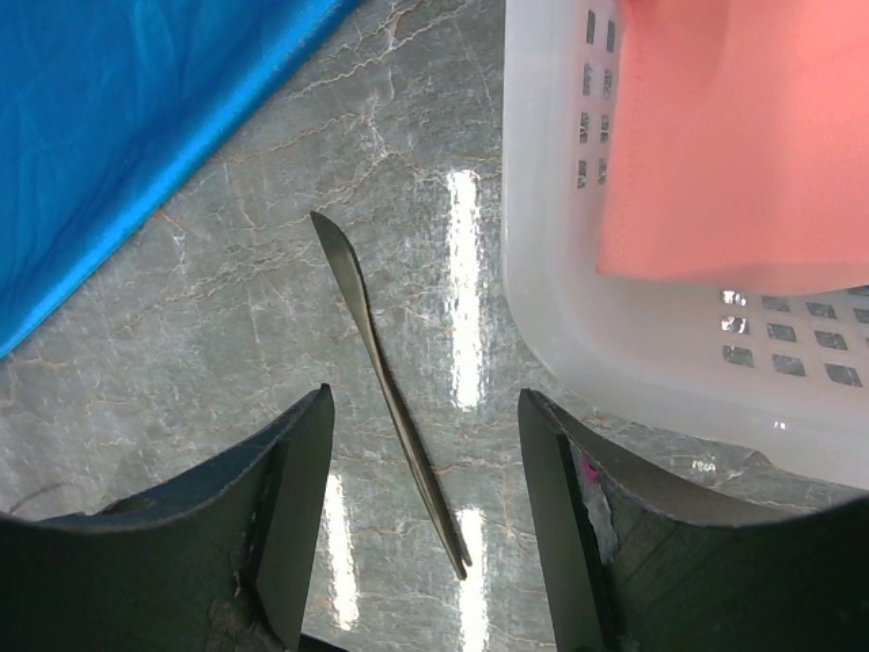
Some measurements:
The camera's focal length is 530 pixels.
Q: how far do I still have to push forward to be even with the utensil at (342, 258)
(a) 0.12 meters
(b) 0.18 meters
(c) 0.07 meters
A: a
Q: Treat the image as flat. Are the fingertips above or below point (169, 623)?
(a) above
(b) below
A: a
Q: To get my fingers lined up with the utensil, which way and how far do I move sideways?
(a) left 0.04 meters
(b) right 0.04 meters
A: a
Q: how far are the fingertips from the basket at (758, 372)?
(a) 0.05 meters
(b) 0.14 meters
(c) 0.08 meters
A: c
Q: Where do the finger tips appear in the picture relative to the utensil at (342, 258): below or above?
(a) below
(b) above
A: a
